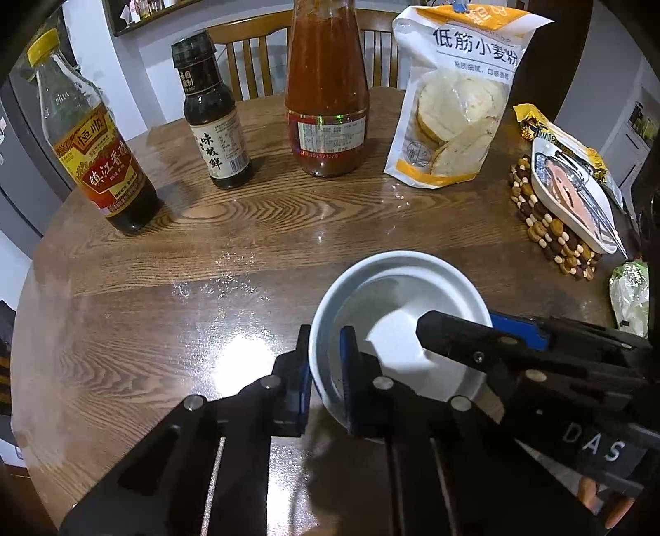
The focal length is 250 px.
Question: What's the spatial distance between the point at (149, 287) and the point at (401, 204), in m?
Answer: Somewhere around 0.239 meters.

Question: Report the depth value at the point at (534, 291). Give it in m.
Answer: About 0.175 meters from the camera.

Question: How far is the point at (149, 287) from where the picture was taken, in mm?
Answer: Roughly 181 millimeters.

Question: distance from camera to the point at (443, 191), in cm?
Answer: The point at (443, 191) sits about 22.7 centimeters away.

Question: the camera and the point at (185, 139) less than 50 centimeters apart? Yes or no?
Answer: Yes.

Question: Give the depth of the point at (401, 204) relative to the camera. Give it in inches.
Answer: About 8.6 inches.

